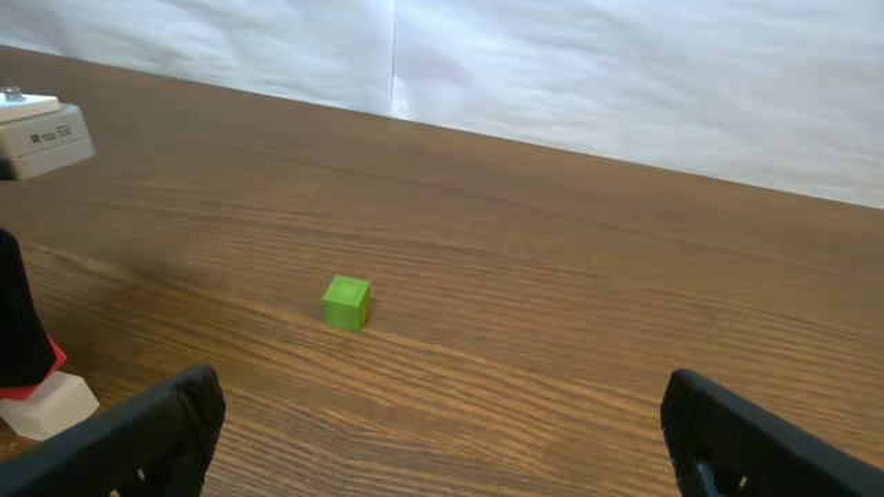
Operator: How far is it from the green cube located at (348, 294) over to the white cube located at (60, 405)?
Robot: roughly 16.6 centimetres
Operator: Which would the camera see as farther away: the green cube located at (348, 294) or the white cube located at (60, 405)?
Robot: the green cube
Operator: Do you know how wide the green cube located at (348, 294) is?
Robot: roughly 3.3 centimetres
